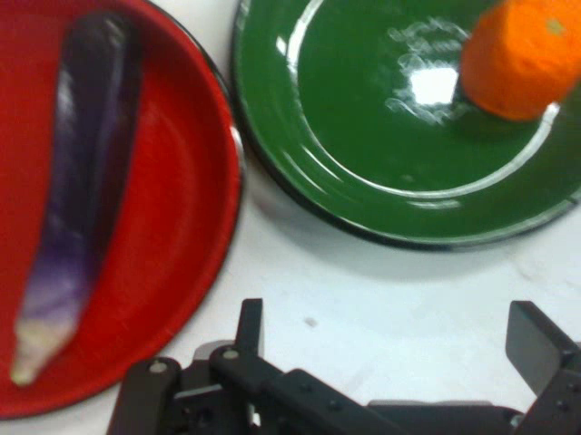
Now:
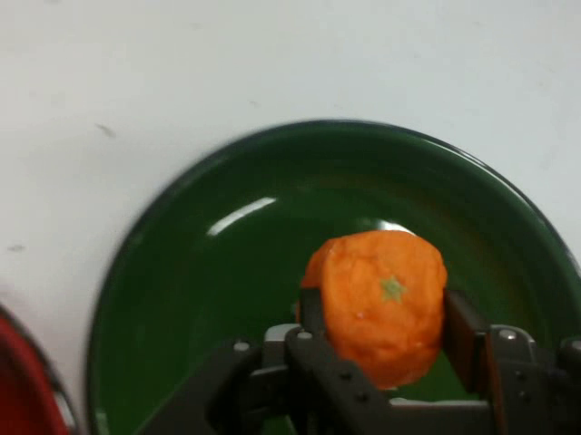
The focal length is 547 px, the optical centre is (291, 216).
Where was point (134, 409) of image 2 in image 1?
[266, 94]
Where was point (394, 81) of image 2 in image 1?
out of view
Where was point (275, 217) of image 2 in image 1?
out of view
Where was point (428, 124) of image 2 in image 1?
out of view
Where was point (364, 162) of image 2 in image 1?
out of view
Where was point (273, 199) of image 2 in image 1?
out of view
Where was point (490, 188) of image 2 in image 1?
out of view
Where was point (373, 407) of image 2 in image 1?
on the gripper
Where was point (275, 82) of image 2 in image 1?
out of view
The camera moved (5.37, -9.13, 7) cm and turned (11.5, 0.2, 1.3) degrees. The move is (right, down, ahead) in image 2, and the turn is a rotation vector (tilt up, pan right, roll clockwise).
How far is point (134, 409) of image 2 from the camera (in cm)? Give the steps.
In image 1: (266, 94)
Lens distortion: small
Without the rotation = (266, 94) rotated by (-11.5, -0.2, -1.3) degrees = (263, 206)
Shift in y = 206 - 409 = -203 px
Pixels from centre = 206 - 216 = -10 px
Depth = (focal length * move down - pixels from centre * move ahead) / shift = (547 * (-9.13) - (-10) * 7) / (-203) = (-4994.11 - (-70)) / (-203) = -4924.11 / (-203) = 24.3 cm
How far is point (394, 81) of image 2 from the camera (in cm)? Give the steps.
In image 1: out of view, so can't triangulate
Depth by eye ~ 32.2 cm
